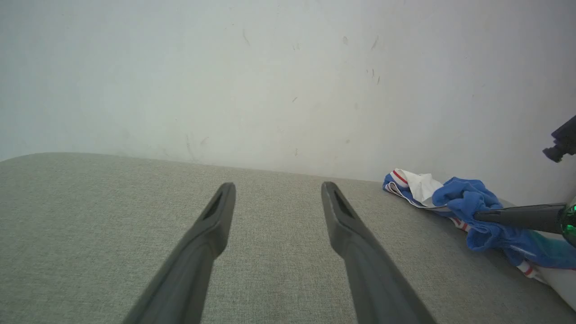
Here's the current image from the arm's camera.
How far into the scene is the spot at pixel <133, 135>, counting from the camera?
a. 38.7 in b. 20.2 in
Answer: b
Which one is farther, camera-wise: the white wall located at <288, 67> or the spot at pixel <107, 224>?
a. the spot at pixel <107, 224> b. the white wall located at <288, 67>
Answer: b
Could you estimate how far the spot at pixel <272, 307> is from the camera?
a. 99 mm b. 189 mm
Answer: b
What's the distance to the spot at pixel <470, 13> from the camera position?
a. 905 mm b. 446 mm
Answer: b
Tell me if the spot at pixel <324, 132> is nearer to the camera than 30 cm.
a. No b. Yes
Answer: a
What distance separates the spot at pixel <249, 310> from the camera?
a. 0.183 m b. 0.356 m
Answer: a
